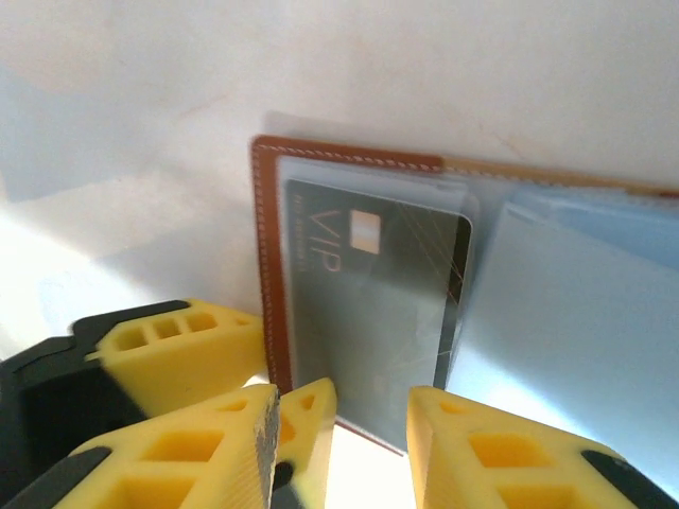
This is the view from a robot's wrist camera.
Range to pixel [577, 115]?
Around 0.085 metres.

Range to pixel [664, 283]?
Around 0.079 metres.

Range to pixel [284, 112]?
Around 0.124 metres.

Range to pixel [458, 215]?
Around 0.097 metres.

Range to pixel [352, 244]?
Around 0.116 metres.

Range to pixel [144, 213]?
Around 0.183 metres.

